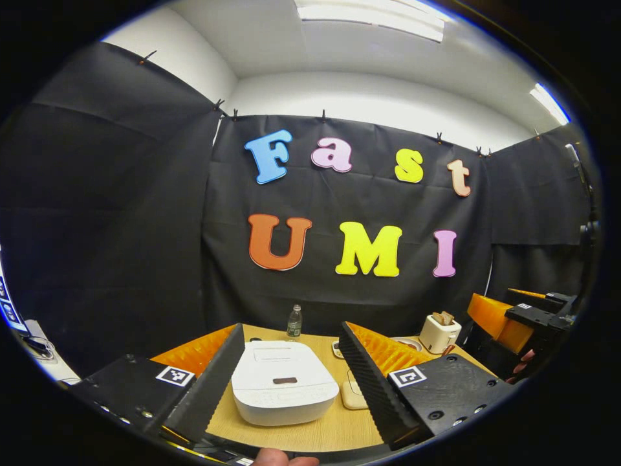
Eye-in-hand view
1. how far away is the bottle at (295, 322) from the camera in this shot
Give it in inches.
I'd estimate 30.1in.
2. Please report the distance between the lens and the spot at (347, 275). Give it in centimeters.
99.1cm or so.
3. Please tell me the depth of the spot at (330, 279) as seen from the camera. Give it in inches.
That's 38.9in.
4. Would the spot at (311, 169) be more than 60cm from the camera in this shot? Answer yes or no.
yes
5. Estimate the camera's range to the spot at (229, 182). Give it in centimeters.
101.9cm, roughly.
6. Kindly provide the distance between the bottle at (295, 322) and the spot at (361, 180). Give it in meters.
Around 0.838m.
